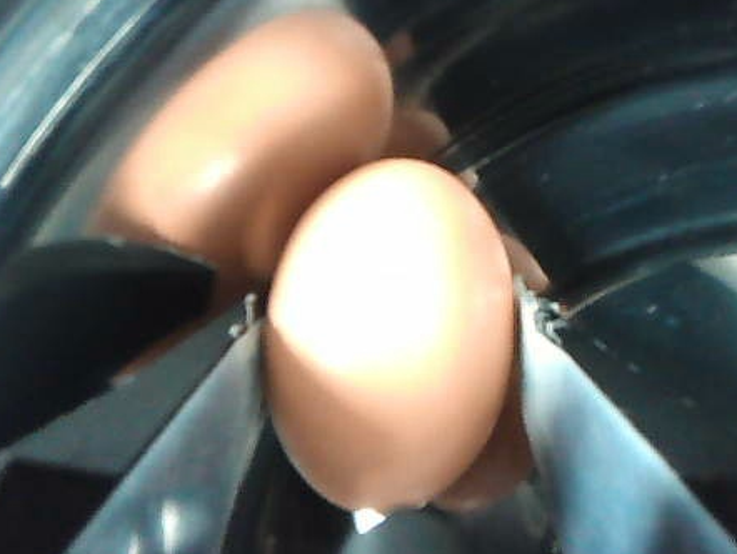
Query: you're the gripper. is the brown egg near [389, 327] less than 0.9 cm from your fingertips? (yes/no)
Result: no
